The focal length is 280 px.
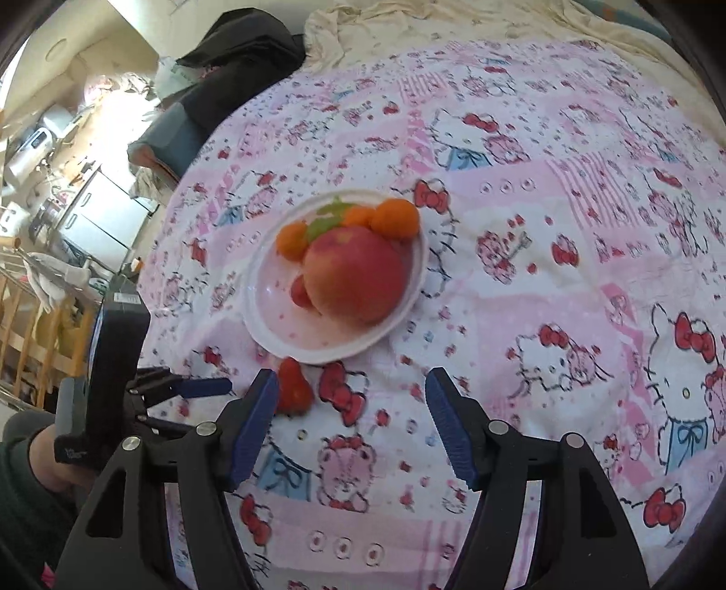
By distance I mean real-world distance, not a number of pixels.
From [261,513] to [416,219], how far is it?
0.285 metres

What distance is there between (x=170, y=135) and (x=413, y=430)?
0.697 m

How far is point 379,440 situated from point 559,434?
130 mm

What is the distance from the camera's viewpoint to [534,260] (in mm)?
196

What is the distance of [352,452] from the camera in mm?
189

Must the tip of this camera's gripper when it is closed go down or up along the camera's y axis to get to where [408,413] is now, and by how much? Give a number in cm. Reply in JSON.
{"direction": "down", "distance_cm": 4.6}

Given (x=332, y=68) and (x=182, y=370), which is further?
(x=332, y=68)

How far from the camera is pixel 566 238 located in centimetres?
18.4

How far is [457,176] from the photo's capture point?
10.02 inches

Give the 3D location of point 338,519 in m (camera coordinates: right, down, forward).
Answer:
(-0.010, 0.160, 0.160)

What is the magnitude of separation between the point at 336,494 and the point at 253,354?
16.1 cm

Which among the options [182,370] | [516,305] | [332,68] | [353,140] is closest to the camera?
[516,305]

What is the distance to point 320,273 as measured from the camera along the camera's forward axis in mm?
206

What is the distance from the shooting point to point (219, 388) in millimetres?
243

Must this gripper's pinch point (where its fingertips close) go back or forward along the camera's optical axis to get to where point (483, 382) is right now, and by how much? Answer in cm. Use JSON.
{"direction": "forward", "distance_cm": 4.4}

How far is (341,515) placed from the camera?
16.1cm

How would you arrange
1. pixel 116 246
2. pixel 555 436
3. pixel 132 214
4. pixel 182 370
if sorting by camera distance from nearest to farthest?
pixel 555 436
pixel 182 370
pixel 116 246
pixel 132 214

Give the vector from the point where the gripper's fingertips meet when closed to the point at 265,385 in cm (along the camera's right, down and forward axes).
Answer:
(-3.4, -0.5, -2.9)

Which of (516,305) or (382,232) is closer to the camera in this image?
(516,305)

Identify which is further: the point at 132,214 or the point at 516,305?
the point at 132,214

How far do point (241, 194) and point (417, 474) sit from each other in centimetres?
43.8

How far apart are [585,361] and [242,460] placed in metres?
0.206

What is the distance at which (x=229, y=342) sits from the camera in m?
0.284

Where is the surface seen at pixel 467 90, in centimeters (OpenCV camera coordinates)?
(18.3, -33.5, 32.0)

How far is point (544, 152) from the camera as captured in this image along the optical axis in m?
0.222

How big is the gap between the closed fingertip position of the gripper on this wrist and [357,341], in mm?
95

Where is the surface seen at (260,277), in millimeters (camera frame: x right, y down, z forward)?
(-102, -28, 304)
